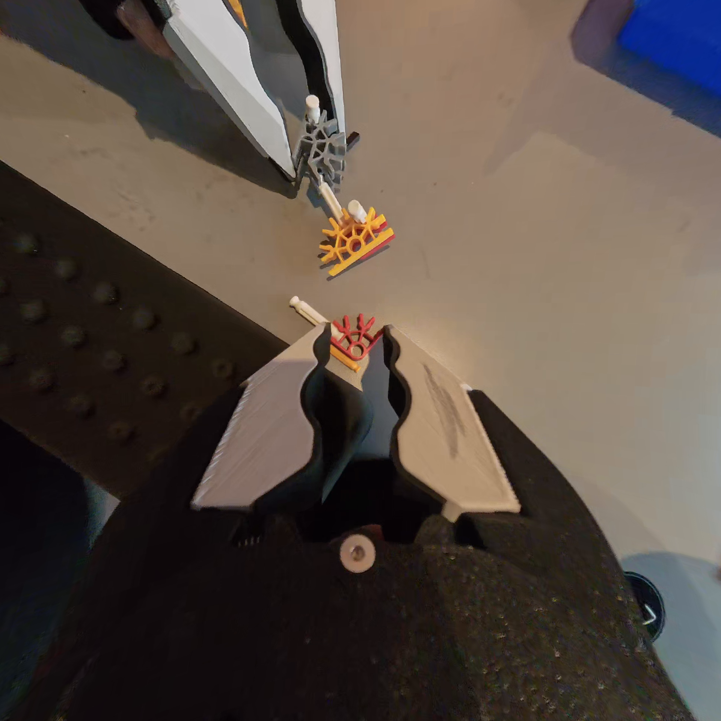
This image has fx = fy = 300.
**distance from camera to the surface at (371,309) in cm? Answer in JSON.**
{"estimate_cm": 16.3}

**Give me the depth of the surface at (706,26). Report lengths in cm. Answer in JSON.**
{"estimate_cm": 14.7}

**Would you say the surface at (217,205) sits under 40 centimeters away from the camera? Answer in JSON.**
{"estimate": true}

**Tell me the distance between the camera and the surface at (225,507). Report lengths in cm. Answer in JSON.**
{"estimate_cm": 6.2}

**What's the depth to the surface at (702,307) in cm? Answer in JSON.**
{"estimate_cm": 16.5}

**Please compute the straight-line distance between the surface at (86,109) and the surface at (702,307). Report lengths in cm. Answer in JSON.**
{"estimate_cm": 36.0}

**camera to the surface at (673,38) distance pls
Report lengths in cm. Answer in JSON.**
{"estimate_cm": 16.2}

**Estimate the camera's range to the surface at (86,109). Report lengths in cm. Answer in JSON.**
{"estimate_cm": 17.1}

